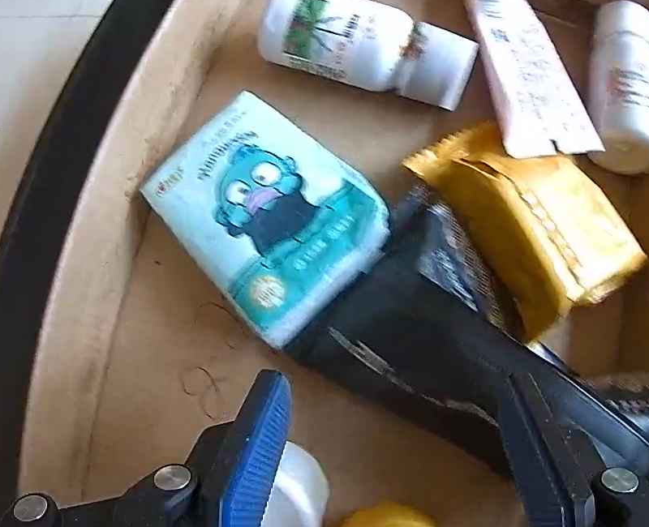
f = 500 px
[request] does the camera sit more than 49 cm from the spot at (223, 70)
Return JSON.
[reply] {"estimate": false}
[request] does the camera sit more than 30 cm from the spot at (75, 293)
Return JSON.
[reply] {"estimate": false}
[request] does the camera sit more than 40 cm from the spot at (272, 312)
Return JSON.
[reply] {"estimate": false}
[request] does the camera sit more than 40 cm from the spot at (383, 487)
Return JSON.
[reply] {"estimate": false}
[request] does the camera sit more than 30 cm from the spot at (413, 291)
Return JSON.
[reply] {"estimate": false}
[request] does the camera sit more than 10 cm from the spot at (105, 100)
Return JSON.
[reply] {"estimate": true}
